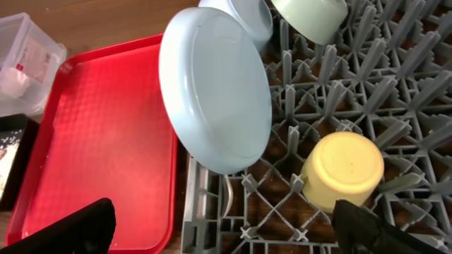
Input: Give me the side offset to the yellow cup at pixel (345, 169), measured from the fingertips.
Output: 0.105 m to the right
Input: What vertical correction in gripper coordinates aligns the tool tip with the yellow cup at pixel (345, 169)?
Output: 0.046 m down
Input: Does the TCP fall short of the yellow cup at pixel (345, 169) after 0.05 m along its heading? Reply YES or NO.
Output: YES
